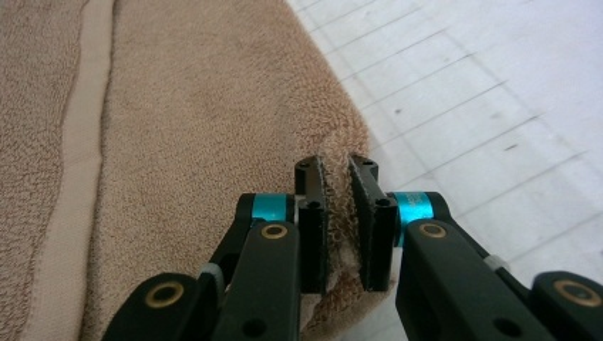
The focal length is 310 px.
The distance from the camera to the towel at [199, 107] is 15 centimetres.
The camera sees pixel [223, 46] at a depth of 17 centimetres.
In the real scene, pixel [427, 61] and the towel at [199, 107] are separated by 11 centimetres, point to point.
The estimated depth of pixel [326, 317] from the camera is 9 centimetres.
Going straight from pixel [110, 284] to pixel [326, 317] covers 7 centimetres.
Seen from the camera, pixel [380, 83] lies at a depth of 14 centimetres.
